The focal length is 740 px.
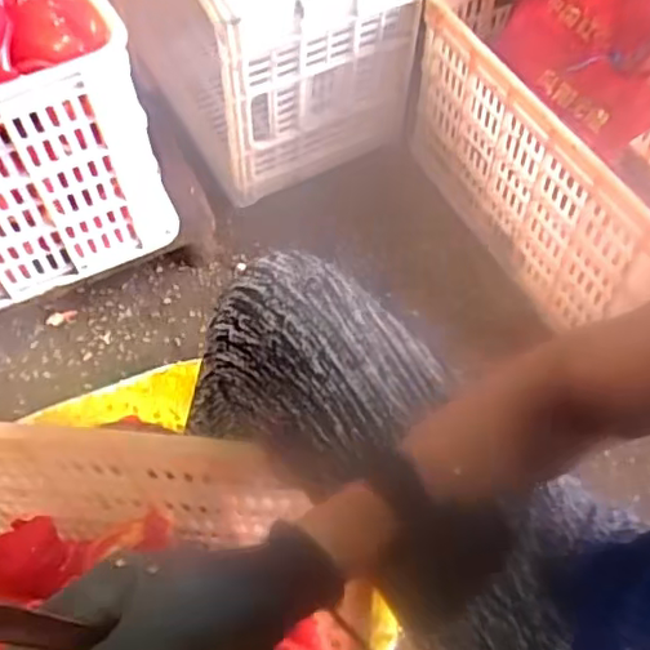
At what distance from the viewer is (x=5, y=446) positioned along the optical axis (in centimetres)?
62.6

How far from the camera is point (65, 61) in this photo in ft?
2.293

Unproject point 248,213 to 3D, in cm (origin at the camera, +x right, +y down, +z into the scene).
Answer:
(-11.3, -16.5, 110.5)

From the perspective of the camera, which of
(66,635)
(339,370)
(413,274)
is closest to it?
(66,635)

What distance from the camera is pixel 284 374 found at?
1.513 feet

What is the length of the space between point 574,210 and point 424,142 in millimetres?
301

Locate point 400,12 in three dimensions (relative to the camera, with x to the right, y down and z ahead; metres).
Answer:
(0.099, -0.409, 0.965)

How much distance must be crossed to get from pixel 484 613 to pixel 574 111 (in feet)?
2.466

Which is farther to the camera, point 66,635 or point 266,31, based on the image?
point 266,31

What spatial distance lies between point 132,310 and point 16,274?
0.192 m

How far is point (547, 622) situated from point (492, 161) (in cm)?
71.3

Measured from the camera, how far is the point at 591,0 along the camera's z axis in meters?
0.919

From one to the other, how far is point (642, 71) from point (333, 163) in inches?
17.20

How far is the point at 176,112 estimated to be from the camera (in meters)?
1.166

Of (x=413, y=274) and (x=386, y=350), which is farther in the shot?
(x=413, y=274)

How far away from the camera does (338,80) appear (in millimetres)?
1004

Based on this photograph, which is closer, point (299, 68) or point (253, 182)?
point (299, 68)

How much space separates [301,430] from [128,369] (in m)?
0.566

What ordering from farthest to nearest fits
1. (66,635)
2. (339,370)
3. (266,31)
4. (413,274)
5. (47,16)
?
(413,274)
(266,31)
(47,16)
(339,370)
(66,635)

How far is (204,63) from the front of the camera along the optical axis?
1269 millimetres

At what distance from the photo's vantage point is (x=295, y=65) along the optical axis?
94.6 centimetres

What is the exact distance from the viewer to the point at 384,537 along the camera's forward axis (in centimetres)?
37.7

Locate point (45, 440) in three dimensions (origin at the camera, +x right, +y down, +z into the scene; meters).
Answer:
(-0.230, 0.095, 0.622)
